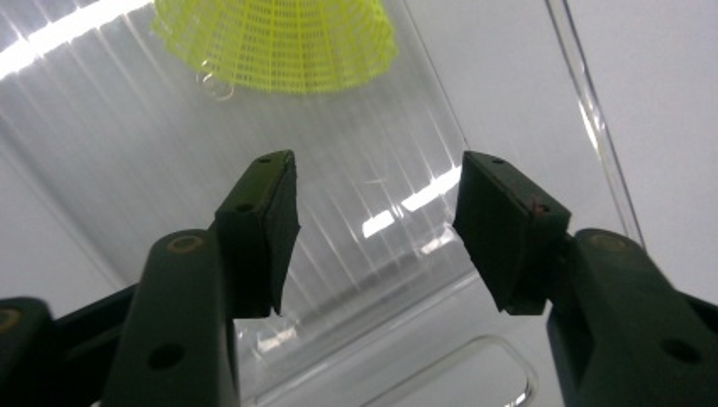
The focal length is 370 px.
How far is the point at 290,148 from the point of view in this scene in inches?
5.73

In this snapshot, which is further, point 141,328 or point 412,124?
point 412,124

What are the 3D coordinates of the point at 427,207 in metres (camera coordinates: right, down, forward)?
(0.030, 0.002, 0.162)

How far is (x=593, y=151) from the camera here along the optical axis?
0.172 m

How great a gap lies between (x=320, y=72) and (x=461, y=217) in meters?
0.075

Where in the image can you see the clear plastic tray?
(407,194)

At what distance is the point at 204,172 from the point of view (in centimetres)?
14.2

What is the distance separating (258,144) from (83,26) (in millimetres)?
69

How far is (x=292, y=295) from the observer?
160 millimetres

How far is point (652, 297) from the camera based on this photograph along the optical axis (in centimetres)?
6.1

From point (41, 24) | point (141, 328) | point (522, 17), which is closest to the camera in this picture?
point (141, 328)

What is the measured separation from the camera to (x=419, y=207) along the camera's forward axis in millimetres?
161

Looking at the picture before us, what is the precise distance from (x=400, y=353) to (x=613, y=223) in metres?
0.125

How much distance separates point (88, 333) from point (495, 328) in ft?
0.556

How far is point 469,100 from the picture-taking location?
0.508 ft

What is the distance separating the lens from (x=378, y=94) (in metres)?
0.147

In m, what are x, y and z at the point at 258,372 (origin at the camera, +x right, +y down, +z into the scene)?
(-0.046, 0.076, 0.165)

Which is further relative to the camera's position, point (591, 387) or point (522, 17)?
point (522, 17)
